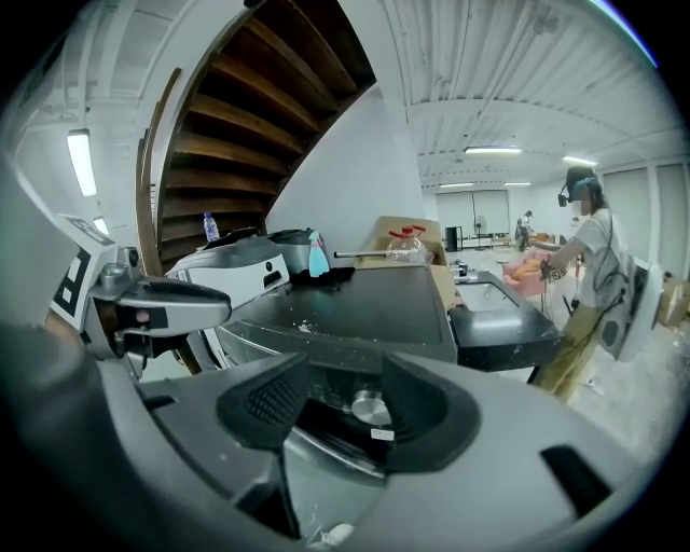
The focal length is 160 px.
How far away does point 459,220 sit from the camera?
5.292 metres

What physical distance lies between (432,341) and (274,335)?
0.942ft

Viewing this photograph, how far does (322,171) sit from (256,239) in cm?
118.5

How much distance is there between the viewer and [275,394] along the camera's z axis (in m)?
0.063

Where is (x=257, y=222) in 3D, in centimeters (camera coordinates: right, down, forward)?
(-115.2, -65.7, 196.0)

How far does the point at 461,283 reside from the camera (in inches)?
43.37

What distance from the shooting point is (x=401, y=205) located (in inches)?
58.75

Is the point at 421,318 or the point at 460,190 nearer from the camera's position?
the point at 421,318

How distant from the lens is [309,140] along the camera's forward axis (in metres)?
1.424

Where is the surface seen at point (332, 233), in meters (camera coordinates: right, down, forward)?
(-0.127, -0.420, 1.728)

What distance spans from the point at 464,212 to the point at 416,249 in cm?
627.6

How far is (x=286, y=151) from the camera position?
136.1cm

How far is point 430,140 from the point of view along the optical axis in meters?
2.465

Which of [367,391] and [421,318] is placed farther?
[421,318]

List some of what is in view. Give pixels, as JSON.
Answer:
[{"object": "person", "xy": [588, 281]}]

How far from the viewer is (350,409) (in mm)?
216

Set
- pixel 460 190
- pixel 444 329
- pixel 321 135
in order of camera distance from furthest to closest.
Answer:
pixel 460 190 > pixel 321 135 > pixel 444 329

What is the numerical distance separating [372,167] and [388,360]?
1.727 m
